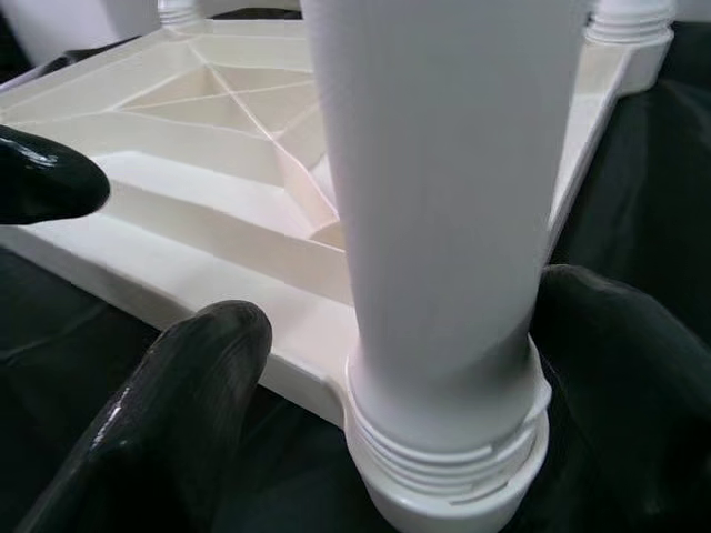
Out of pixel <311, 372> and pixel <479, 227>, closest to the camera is pixel <479, 227>.
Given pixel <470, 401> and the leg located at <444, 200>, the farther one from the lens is pixel <470, 401>.
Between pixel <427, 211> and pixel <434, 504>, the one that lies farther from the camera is pixel <434, 504>.
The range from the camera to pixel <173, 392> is 0.062 metres.
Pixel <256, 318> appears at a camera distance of 0.088 metres.
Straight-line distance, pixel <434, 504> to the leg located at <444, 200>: 0.067 metres.
